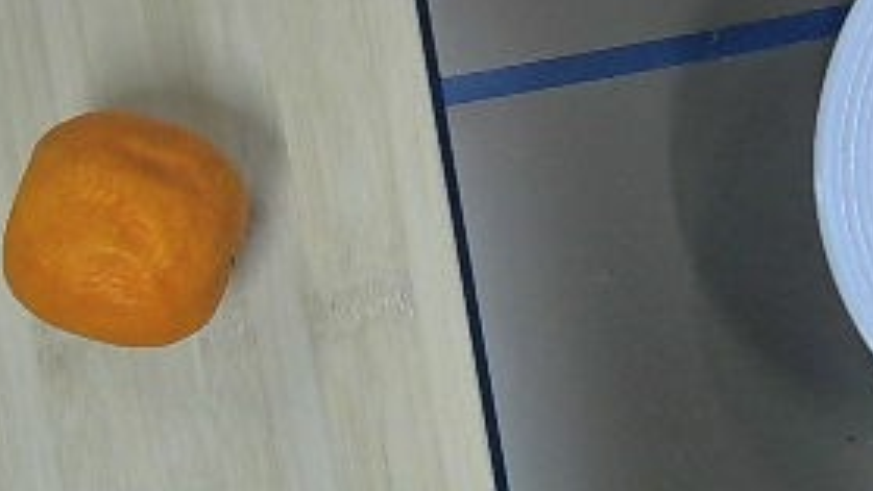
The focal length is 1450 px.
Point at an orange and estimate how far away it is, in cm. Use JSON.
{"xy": [123, 223], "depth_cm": 44.3}
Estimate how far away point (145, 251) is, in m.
0.443
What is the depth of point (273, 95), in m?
0.502
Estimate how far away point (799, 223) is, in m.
0.506
